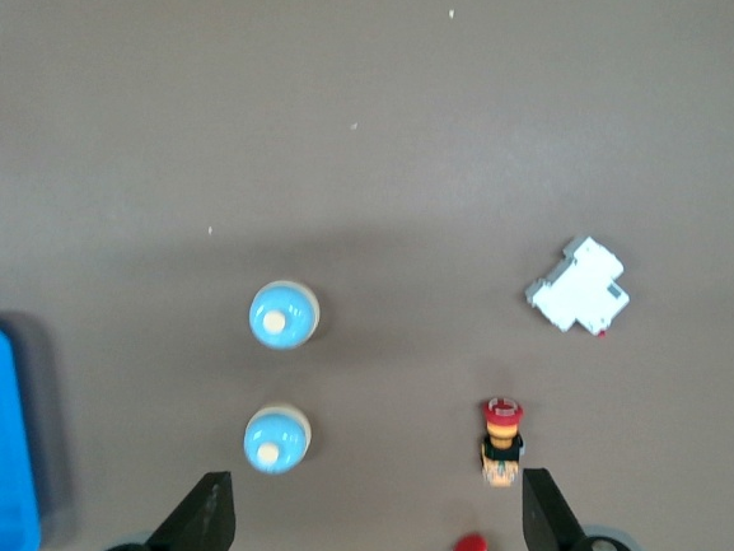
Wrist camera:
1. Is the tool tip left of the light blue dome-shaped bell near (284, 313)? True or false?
false
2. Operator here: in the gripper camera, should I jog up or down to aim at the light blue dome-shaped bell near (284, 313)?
Looks like up.
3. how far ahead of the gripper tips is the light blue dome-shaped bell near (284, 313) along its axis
27.5 cm or so.
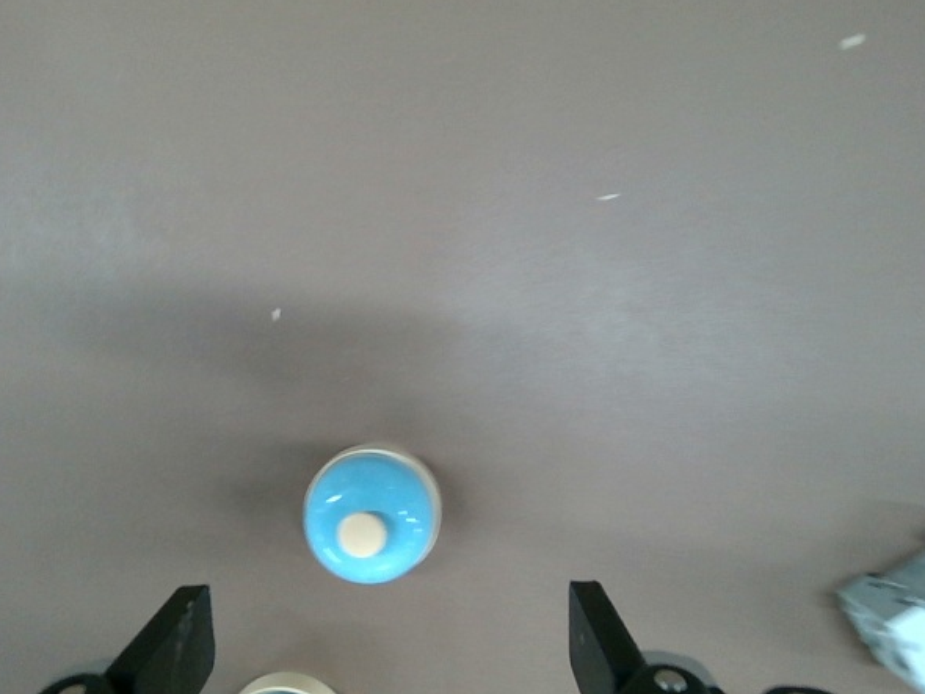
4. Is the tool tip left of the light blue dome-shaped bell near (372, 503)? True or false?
false
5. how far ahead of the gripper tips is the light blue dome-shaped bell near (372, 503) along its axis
9.0 cm or so.
